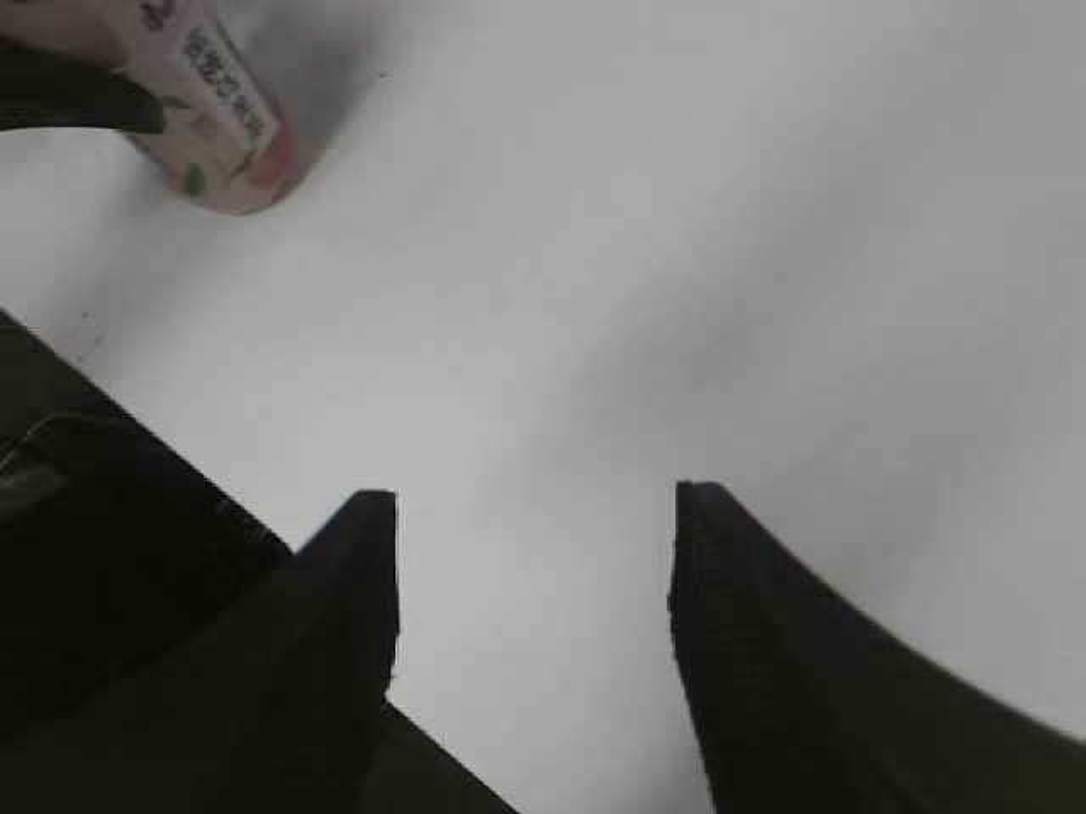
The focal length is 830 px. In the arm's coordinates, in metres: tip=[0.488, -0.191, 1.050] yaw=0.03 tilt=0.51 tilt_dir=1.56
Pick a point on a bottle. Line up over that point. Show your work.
Bottle: pixel (221, 151)
Where the gripper would land: (515, 477)
Gap right in the image ~ -0.122 m
Gap up in the image ~ 0.138 m
Image right, in the arm's axes = (cos(yaw), sin(yaw)) = (cos(0.03), sin(0.03)) = (1.000, 0.030)
Image up, in the arm's axes = (-sin(yaw), cos(yaw)) = (-0.030, 1.000)
Move = gap right * image right + gap up * image up = -0.122 * (1.000, 0.030) + 0.138 * (-0.030, 1.000) = (-0.126, 0.134) m
Goal = tip + move = (0.488, -0.191) + (-0.126, 0.134) = (0.362, -0.057) m
Distance to move = sqrt((-0.126)**2 + 0.134**2) = 0.184 m
Lined up already (within 0.02 m)? 0.184 >= 0.02, so no
